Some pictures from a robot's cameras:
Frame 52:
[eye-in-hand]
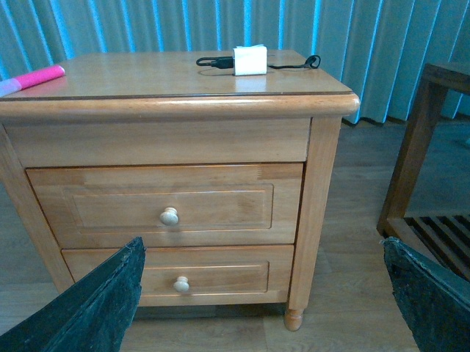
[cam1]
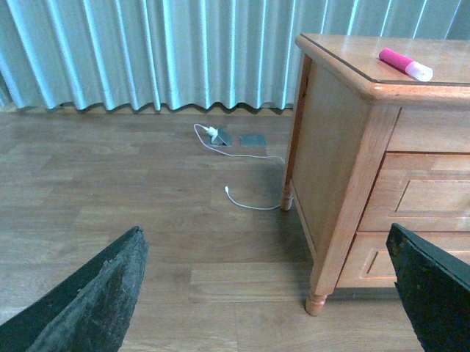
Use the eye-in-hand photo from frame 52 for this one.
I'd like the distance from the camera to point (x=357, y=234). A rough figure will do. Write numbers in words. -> eighty-four centimetres
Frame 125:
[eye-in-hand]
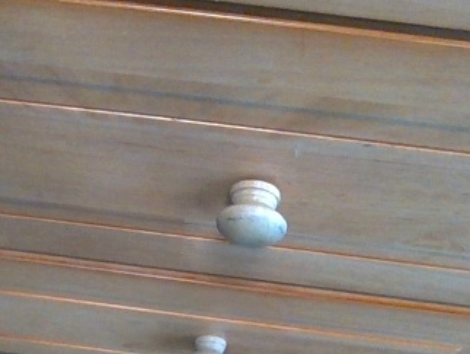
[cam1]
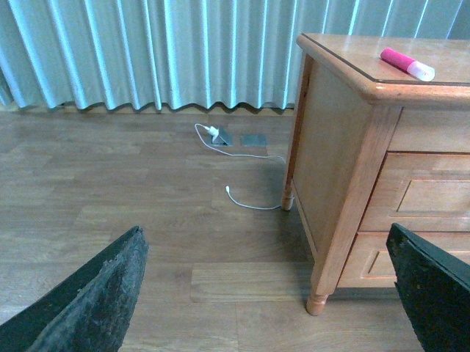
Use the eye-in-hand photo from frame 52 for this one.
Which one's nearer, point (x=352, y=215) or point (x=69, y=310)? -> point (x=69, y=310)
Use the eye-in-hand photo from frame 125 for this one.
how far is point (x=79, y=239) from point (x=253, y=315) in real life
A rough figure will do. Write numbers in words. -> eleven centimetres
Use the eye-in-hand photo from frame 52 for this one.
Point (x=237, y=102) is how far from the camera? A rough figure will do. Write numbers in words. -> thirty-four centimetres
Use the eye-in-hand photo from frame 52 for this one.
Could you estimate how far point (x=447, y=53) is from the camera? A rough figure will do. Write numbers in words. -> one hundred twenty-six centimetres
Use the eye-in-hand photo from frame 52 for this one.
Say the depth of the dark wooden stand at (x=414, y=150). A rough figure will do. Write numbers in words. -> seventy centimetres
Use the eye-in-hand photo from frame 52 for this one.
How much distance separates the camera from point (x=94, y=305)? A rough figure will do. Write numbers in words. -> seven centimetres
